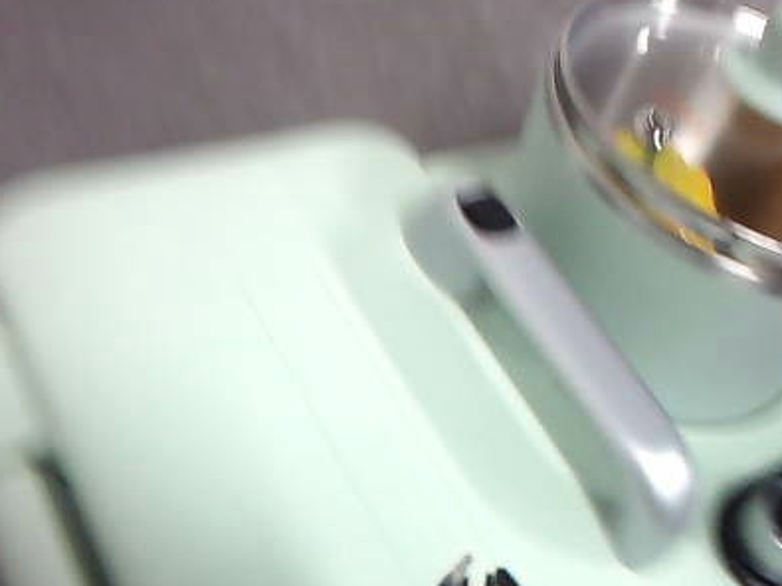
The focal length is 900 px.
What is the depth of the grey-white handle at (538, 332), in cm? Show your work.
Physical size ~ 13.5 cm
Endpoints: (442, 193), (676, 532)
Size in the image = sqrt((676 - 442)**2 + (532 - 193)**2) = 412 px
Depth = focal length * physical size / size in the image = 900 * 13.5 / 412 = 29.5 cm
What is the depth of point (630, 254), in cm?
31.0
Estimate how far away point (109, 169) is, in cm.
43.0
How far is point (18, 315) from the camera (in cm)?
27.6
